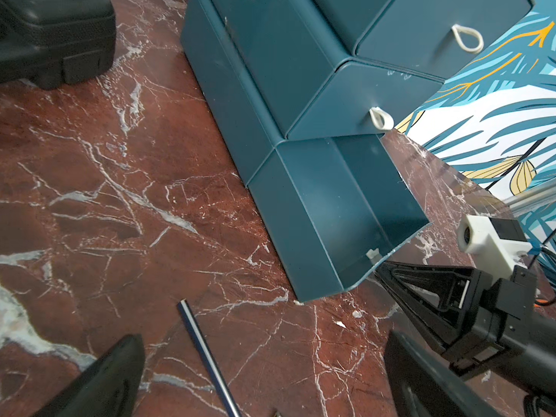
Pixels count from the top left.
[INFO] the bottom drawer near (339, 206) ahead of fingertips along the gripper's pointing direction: 8.7 in.
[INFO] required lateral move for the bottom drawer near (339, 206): Right.
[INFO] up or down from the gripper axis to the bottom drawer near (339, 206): Down.
